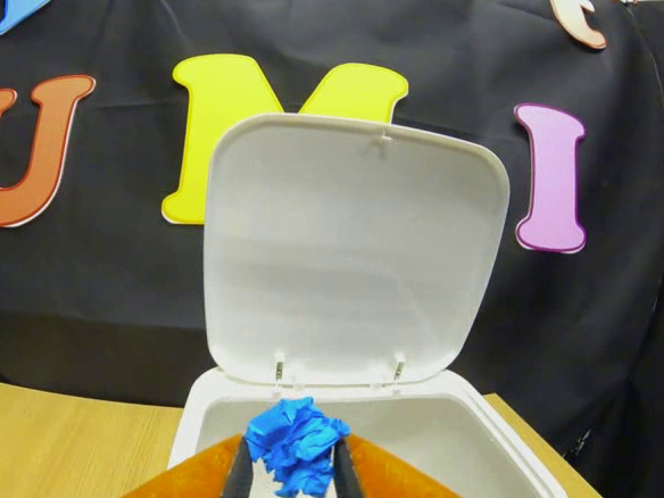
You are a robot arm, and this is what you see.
Query: Can you tell how far the spot at pixel (349, 75) is from the camera?
Result: Roughly 18.8in.
Query: I want to know how far the white bin near (489, 431) is from the spot at pixel (260, 83).
Result: Roughly 20.3in.
Query: In terms of distance from the camera, does the spot at pixel (308, 471) exceed the spot at pixel (421, 206)? Answer yes or no.
Result: No.
Query: Can you tell me whether the white bin near (489, 431) or the blue crumpled paper near (293, 447) is closer to the camera?
Result: The blue crumpled paper.
Query: Kindly provide the distance between the spot at pixel (349, 75) and the blue crumpled paper near (293, 447).
Result: Roughly 20.4in.
Query: What's the z-distance of the spot at pixel (438, 60) from the camera?
Result: Roughly 19.4in.
Query: How far from the camera would you say the spot at pixel (331, 429) is?
Result: Roughly 5.3in.
Query: Tell me how far it is between the spot at pixel (331, 429) and the spot at pixel (441, 165).
Result: Roughly 6.7in.
